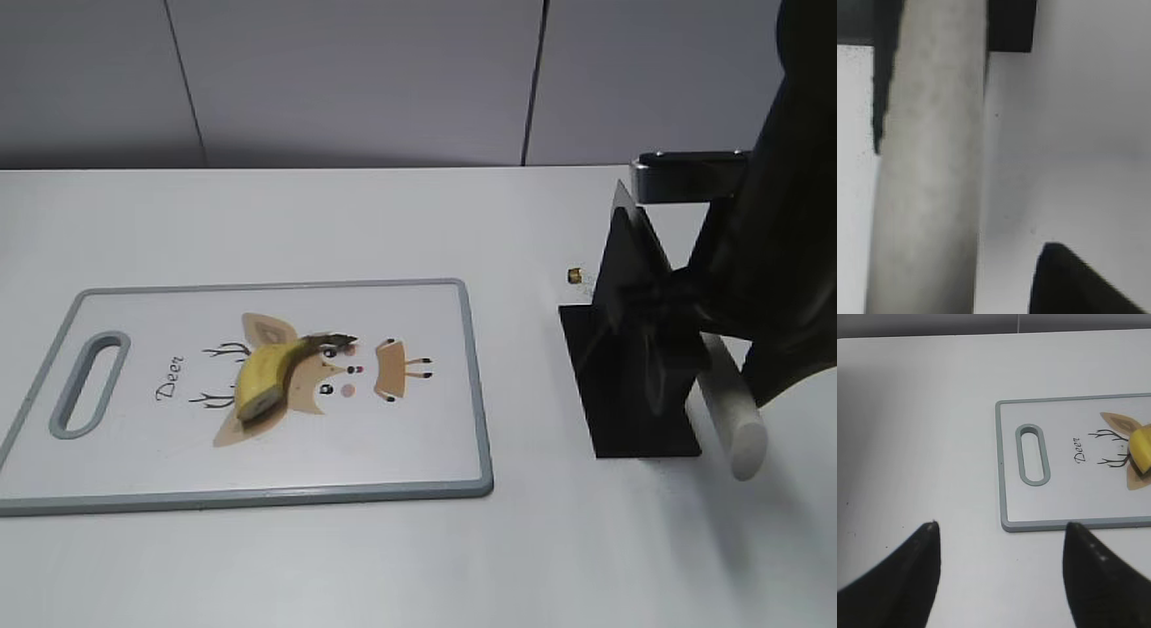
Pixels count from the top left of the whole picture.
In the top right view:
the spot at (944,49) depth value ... 78 millimetres.
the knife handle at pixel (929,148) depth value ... 80 millimetres.
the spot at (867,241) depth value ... 244 millimetres.
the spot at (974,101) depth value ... 82 millimetres.
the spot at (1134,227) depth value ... 255 millimetres.
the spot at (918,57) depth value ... 79 millimetres.
